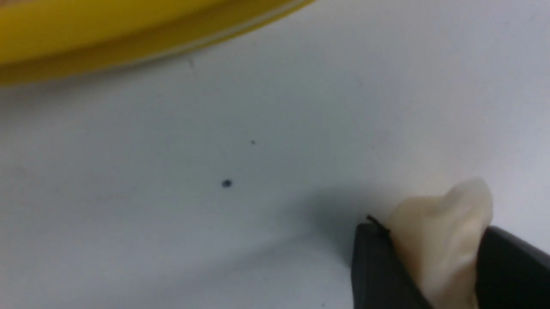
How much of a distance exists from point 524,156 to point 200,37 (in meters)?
0.098

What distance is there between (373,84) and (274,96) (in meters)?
0.027

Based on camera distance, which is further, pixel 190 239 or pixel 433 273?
pixel 190 239

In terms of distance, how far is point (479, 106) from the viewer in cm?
11.0

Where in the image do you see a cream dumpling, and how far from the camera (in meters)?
(455, 206), 0.100 meters

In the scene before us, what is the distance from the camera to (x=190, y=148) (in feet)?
0.355

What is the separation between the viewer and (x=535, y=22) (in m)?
0.104

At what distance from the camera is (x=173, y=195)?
11.2 cm

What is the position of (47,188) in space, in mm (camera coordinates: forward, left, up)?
(109, 64, -8)

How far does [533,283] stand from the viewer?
9.4cm

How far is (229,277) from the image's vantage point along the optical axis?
0.399 feet

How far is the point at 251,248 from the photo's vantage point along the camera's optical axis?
0.119 metres

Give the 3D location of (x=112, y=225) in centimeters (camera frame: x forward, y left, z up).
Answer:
(11.4, 4.8, -1.9)

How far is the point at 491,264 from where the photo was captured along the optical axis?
107 millimetres

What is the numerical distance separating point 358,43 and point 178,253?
8.0cm

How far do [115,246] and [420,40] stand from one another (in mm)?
104
